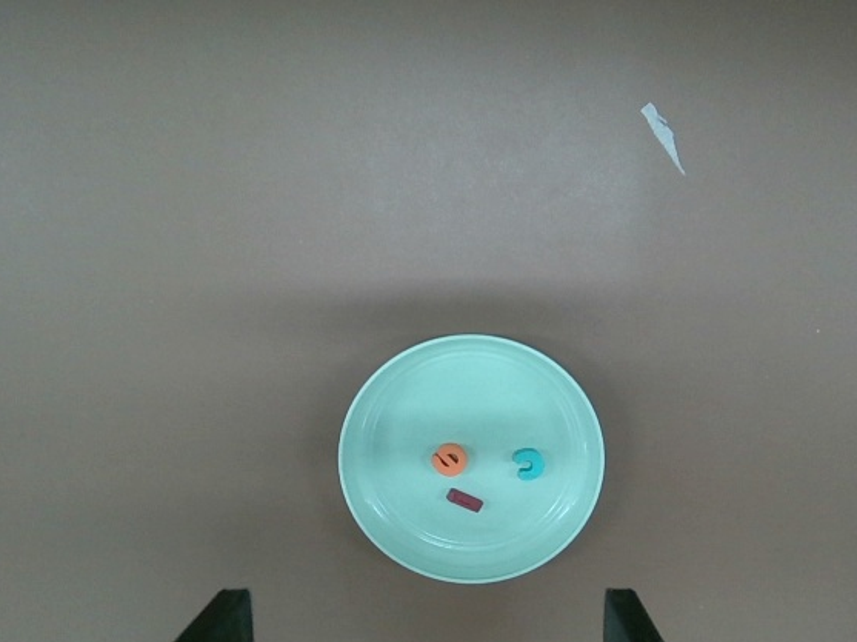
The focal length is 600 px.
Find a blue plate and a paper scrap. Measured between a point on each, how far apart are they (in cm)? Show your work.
Blue plate: pixel (482, 393), depth ≈ 45.4 cm
Paper scrap: pixel (659, 127), depth ≈ 41.3 cm
Gap in the image plane ≈ 22.3 cm
Depth gap = 45.4 − 41.3 = 4.1 cm
Straight-line distance = √(gap in the image plane² + depth gap²) = √(22.3² + 4.1²) = 22.7 cm
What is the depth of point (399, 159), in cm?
42.0
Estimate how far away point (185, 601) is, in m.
0.50
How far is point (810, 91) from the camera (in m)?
0.41
